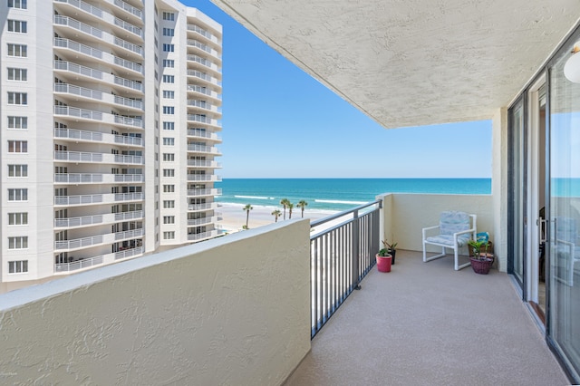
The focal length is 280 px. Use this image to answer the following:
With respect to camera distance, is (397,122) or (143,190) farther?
(143,190)

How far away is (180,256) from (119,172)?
17692 mm

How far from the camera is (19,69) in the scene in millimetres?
8891

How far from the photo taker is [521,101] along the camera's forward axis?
2912mm

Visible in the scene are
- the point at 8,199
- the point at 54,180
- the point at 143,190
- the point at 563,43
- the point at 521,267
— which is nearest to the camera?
the point at 563,43

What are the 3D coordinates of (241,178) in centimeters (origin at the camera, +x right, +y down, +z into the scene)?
(-704, -204, 4012)

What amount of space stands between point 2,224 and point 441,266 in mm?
11409

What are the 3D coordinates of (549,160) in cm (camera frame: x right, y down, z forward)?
(181, -22, 193)

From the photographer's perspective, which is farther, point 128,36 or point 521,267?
point 128,36

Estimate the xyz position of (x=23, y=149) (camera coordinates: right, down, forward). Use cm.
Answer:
(-875, -144, 906)

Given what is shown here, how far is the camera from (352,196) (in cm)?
2738

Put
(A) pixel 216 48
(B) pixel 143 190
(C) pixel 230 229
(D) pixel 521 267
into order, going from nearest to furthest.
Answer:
(D) pixel 521 267
(B) pixel 143 190
(C) pixel 230 229
(A) pixel 216 48

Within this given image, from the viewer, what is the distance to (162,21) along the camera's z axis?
2306 cm

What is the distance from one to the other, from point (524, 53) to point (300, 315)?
2.45 m

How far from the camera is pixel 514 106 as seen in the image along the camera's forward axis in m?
3.27

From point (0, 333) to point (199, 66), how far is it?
27.9m

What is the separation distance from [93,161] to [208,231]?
39.4 feet

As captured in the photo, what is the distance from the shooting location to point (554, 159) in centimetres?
187

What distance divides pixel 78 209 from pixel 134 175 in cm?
431

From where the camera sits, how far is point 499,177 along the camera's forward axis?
3639mm

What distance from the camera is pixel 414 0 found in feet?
4.55

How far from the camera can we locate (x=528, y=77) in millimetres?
2500
